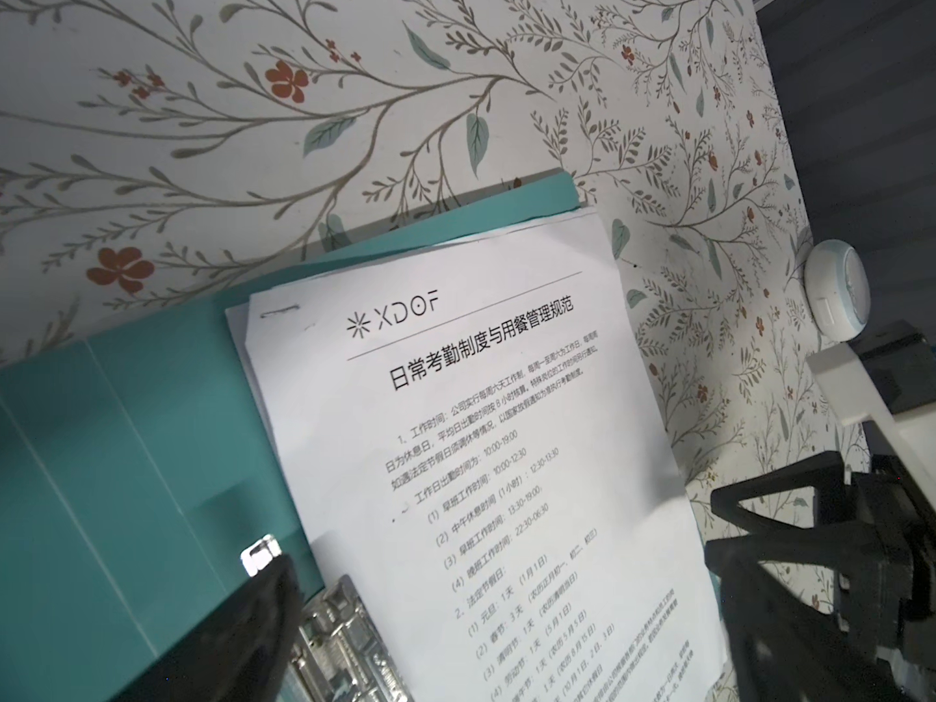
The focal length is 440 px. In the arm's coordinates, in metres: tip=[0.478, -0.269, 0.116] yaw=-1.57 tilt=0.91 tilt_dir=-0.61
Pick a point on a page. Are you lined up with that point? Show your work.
Page: at (470, 442)
Going straight down, the gripper lands at: (358, 521)
Error right in the picture ~ 0.050 m
Error up in the picture ~ 0.027 m
Picture right, in the arm's axes = (cos(yaw), sin(yaw)) = (cos(-1.57), sin(-1.57)) = (0.001, -1.000)
Picture up, in the arm's axes = (-sin(yaw), cos(yaw)) = (1.000, 0.001)
Move = error right * picture right + error up * picture up = 0.050 * (0.001, -1.000) + 0.027 * (1.000, 0.001) = (0.027, -0.050) m
New position = tip + move = (0.478, -0.269) + (0.027, -0.050) = (0.505, -0.319) m
Distance to move = sqrt(0.027**2 + (-0.050)**2) = 0.057 m
Lined up (within 0.02 m)? 0.057 >= 0.02, so no
